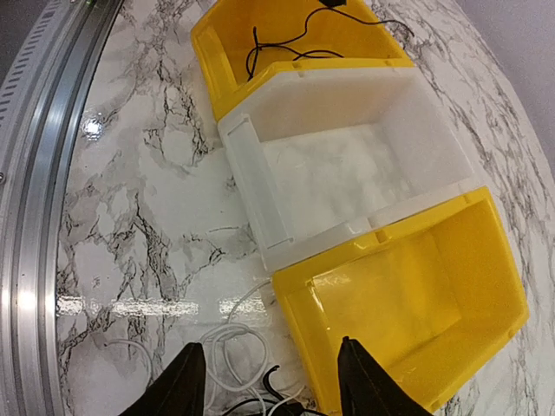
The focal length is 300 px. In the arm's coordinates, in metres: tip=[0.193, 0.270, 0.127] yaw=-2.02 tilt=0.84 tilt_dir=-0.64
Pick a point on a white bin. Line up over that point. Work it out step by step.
White bin: pixel (340, 153)
Where the gripper would land: (238, 336)
Error right in the picture ≈ 0.091 m
Error up in the picture ≈ 0.156 m
Picture right, in the arm's axes = (cos(yaw), sin(yaw)) = (cos(-2.02), sin(-2.02)) = (-0.434, -0.901)
Picture up, in the arm's axes = (-sin(yaw), cos(yaw)) = (0.901, -0.434)
Move = error right × picture right + error up × picture up = 0.091 × (-0.434, -0.901) + 0.156 × (0.901, -0.434) = (0.101, -0.150) m
Target = tip + move = (0.193, 0.270) + (0.101, -0.150) = (0.294, 0.120) m
Distance to move = √(0.101² + (-0.150)²) = 0.181 m
Lined up to begin with (within 0.02 m)? 0.181 ≥ 0.02, so no
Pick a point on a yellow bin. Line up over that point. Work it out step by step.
Yellow bin: pixel (425, 288)
Where the gripper would land: (238, 336)
Error right in the picture ≈ 0.166 m
Error up in the picture ≈ 0.030 m
Picture right, in the arm's axes = (cos(yaw), sin(yaw)) = (cos(-2.02), sin(-2.02)) = (-0.434, -0.901)
Picture up, in the arm's axes = (-sin(yaw), cos(yaw)) = (0.901, -0.434)
Move = error right × picture right + error up × picture up = 0.166 × (-0.434, -0.901) + 0.030 × (0.901, -0.434) = (-0.045, -0.163) m
Target = tip + move = (0.193, 0.270) + (-0.045, -0.163) = (0.148, 0.107) m
Distance to move = √((-0.045)² + (-0.163)²) = 0.169 m
Lined up to begin with (within 0.02 m)? 0.169 ≥ 0.02, so no
